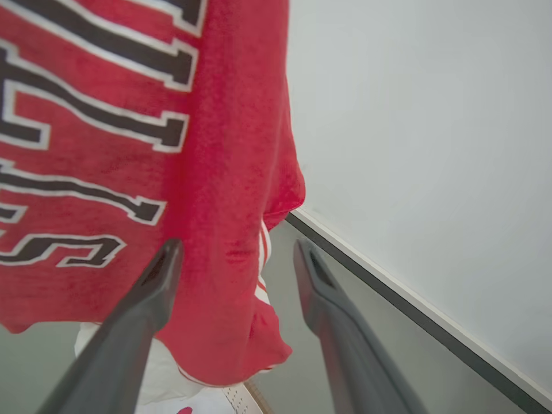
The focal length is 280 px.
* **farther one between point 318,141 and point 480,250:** Point 318,141
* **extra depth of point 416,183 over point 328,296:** 20.5 inches
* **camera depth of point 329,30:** 25.0 inches
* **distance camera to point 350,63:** 24.5 inches
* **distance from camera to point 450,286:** 24.0 inches
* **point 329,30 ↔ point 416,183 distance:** 14.6 inches
